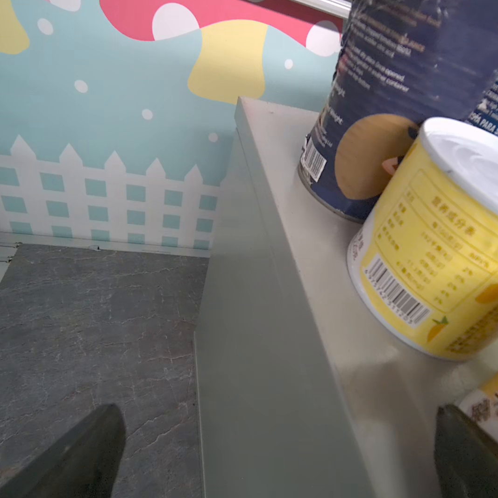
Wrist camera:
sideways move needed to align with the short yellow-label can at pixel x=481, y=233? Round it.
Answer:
Right: 6 centimetres
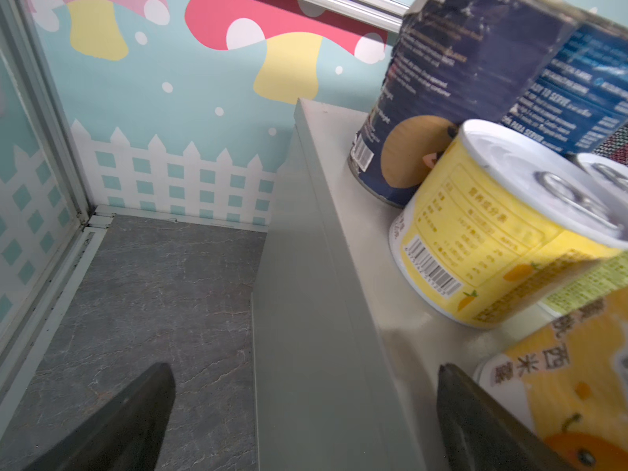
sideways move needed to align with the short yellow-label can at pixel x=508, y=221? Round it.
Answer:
Right: 7 centimetres
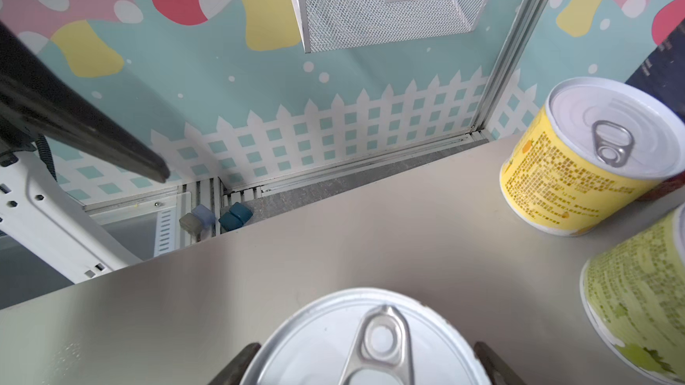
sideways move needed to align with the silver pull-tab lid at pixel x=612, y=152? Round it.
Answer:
Right: 13 centimetres
